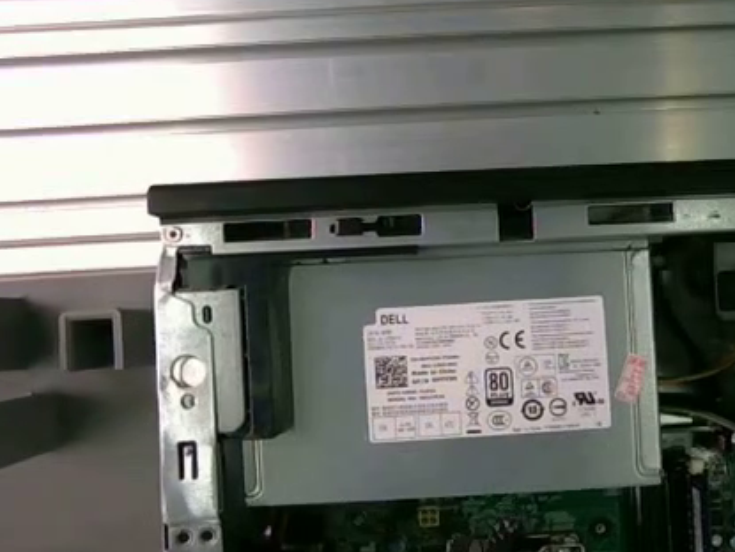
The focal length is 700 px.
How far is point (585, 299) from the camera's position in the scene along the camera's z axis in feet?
0.713

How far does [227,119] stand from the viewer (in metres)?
0.390

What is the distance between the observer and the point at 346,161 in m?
0.384

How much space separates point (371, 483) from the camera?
0.723 feet

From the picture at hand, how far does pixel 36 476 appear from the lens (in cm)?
38.3

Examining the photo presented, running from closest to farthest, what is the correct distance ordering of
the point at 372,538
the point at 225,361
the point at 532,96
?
the point at 225,361 → the point at 372,538 → the point at 532,96

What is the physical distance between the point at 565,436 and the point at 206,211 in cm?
13.1

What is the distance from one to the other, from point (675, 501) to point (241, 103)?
308 millimetres

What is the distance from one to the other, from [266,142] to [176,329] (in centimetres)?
19.5

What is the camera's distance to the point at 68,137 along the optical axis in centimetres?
39.7

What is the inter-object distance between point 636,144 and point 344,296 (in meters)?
0.228

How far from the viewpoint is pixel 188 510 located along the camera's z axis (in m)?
0.211

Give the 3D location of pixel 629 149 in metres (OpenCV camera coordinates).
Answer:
(0.143, -0.069, 0.372)

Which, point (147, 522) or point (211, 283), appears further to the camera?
point (147, 522)

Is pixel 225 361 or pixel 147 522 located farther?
pixel 147 522

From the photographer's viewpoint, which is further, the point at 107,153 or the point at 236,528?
the point at 107,153

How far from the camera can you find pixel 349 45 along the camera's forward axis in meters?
0.387

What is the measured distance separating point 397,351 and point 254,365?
0.145 ft

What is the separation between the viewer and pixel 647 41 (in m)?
0.374

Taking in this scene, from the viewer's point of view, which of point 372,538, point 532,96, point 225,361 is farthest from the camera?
point 532,96

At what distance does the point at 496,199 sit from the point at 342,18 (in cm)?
21.9

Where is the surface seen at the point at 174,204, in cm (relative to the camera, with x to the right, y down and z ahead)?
(-5.7, -2.1, 21.5)

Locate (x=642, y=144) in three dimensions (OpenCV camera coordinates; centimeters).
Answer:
(15.0, -7.2, 37.2)
